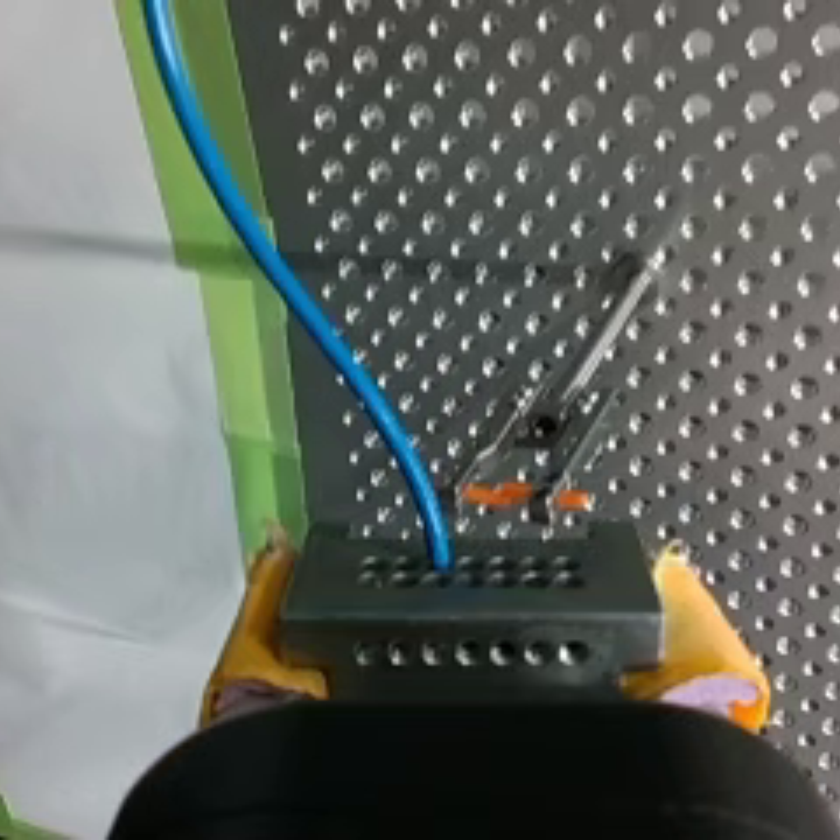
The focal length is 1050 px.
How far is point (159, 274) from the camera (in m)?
0.47
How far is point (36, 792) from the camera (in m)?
0.74
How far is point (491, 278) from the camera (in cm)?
41.2
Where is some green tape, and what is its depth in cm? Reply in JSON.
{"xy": [239, 351], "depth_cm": 47.3}
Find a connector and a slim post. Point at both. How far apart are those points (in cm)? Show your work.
Connector: pixel (477, 589), depth ≈ 11.8 cm
Slim post: pixel (554, 411), depth ≈ 29.2 cm
Gap across the image ≈ 3.7 cm
Depth gap = 29.2 - 11.8 = 17.4 cm
Straight-line distance = √(gap across the image² + depth gap²) = √(3.7² + 17.4²) = 17.8 cm
